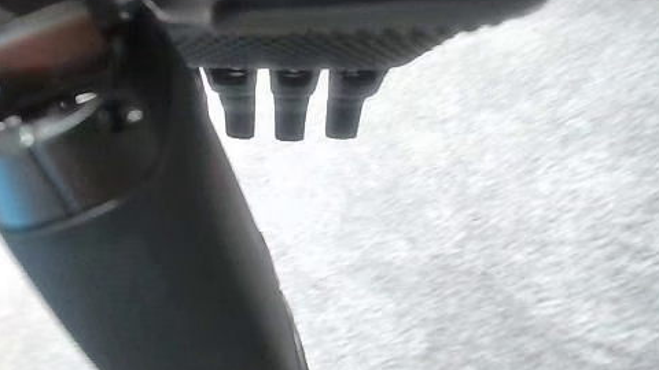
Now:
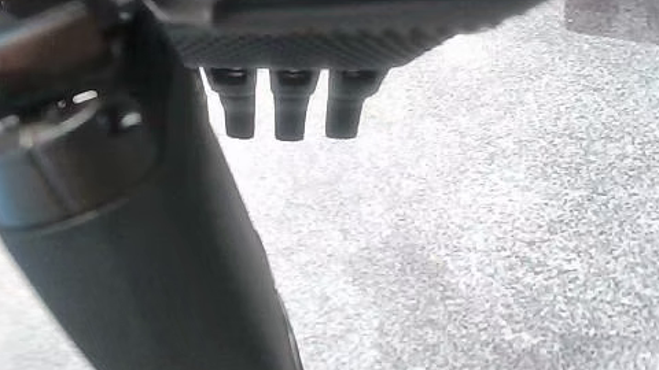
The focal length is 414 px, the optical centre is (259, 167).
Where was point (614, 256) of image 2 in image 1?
out of view
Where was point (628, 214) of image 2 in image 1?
out of view
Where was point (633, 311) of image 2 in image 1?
out of view
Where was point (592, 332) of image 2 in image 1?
out of view
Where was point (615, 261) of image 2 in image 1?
out of view
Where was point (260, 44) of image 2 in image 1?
on the gripper
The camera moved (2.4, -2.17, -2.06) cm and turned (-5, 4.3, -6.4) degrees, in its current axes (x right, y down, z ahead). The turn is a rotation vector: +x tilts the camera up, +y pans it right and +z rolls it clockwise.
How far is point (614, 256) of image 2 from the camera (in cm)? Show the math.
In image 1: out of view, so can't triangulate
Depth by eye: about 39.0 cm
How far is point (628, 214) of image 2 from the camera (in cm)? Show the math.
In image 1: out of view, so can't triangulate
Depth by eye: about 39.9 cm
